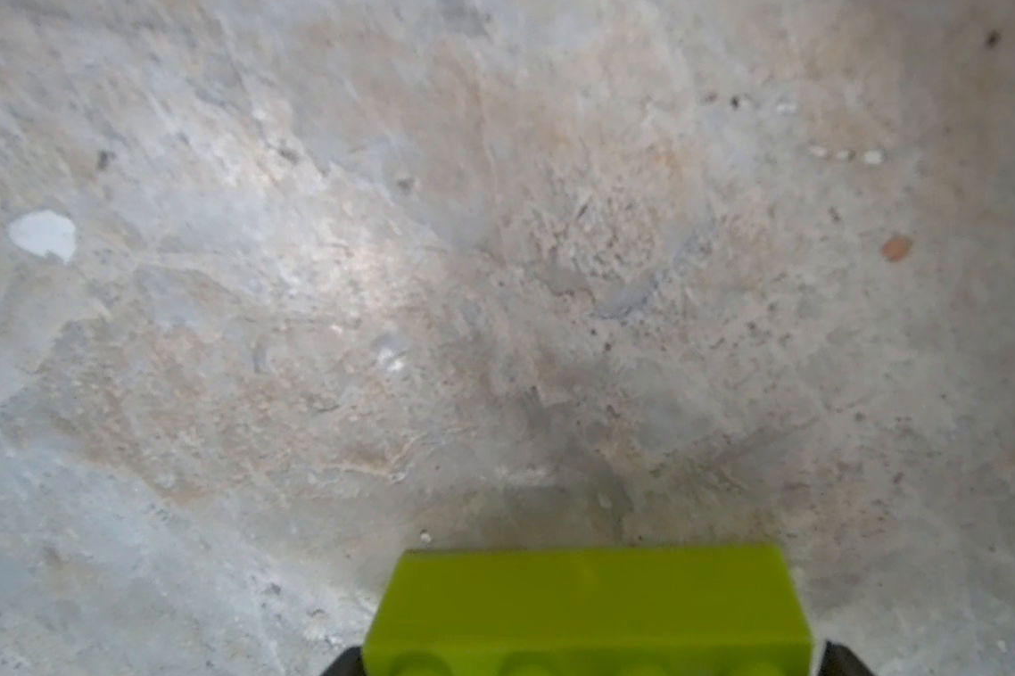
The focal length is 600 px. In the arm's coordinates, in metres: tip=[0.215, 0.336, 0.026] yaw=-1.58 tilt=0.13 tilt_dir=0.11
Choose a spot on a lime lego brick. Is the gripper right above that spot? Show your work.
Lime lego brick: at (592, 653)
Spot straight below the gripper: (593, 669)
Gap right in the picture: about 0.000 m
Gap up in the picture: about 0.012 m
Picture right, in the arm's axes = (cos(yaw), sin(yaw)) = (cos(-1.58), sin(-1.58)) = (-0.009, -1.000)
Picture up, in the arm's axes = (-sin(yaw), cos(yaw)) = (1.000, -0.009)
Move = gap right * picture right + gap up * picture up = 0.000 * (-0.009, -1.000) + 0.012 * (1.000, -0.009) = (0.012, 0.000) m
New position = tip + move = (0.215, 0.336) + (0.012, 0.000) = (0.227, 0.336) m
Distance to move = sqrt(0.012^2 + 0.000^2) = 0.012 m
Lined up (within 0.02 m)? 0.012 < 0.02, so yes
